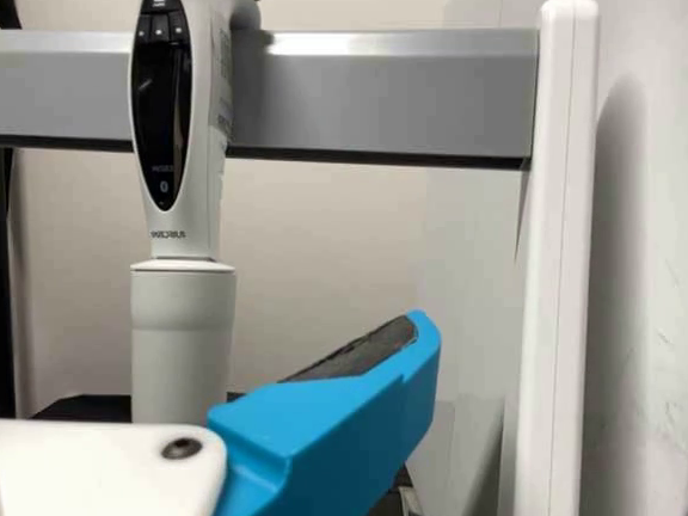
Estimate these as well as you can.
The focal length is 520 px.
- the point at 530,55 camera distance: 20 cm
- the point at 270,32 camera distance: 22 cm
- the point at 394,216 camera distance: 77 cm
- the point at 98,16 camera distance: 88 cm
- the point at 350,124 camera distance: 21 cm
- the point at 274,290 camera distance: 83 cm
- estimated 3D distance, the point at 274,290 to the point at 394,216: 23 cm
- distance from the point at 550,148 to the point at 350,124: 8 cm
